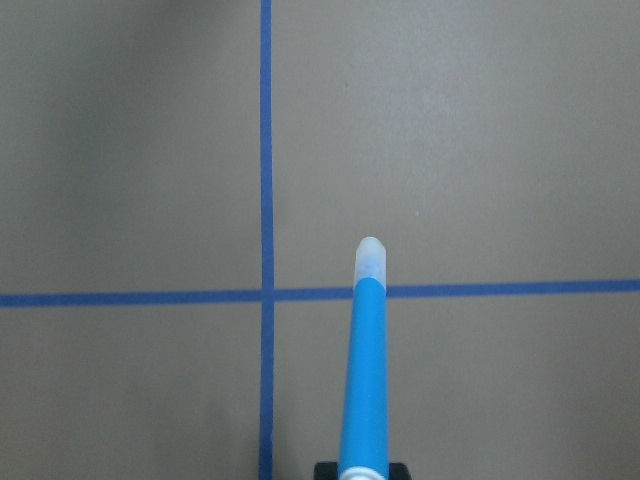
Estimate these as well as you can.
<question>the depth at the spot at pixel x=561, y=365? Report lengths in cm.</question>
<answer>36.2 centimetres.</answer>
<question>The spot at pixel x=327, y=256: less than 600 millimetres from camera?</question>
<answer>Yes.</answer>
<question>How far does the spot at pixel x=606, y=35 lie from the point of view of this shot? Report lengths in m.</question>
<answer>0.445 metres.</answer>
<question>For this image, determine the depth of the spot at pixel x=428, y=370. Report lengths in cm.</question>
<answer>35.7 centimetres.</answer>
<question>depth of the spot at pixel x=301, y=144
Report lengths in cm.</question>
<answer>40.4 centimetres.</answer>
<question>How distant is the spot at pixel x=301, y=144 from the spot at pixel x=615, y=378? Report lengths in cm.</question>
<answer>31.7 centimetres.</answer>
